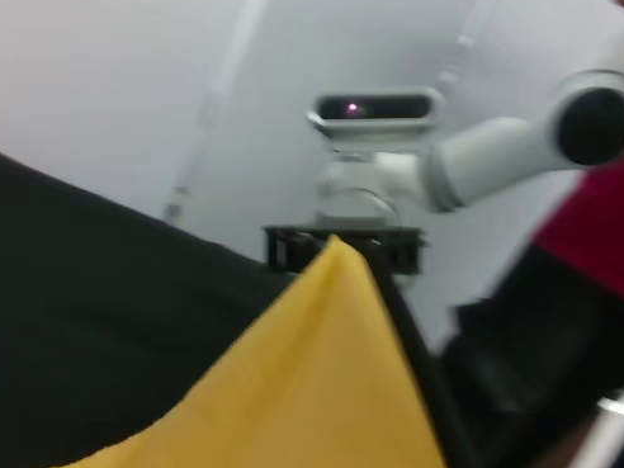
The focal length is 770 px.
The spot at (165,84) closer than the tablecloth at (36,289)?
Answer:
No.
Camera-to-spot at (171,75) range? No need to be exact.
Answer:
88 cm, roughly.
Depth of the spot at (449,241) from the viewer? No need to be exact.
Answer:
It's 116 cm away.
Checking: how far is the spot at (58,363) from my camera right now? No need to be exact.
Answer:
66 cm from the camera.
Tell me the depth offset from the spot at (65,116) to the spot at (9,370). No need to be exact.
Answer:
-23 cm, approximately.
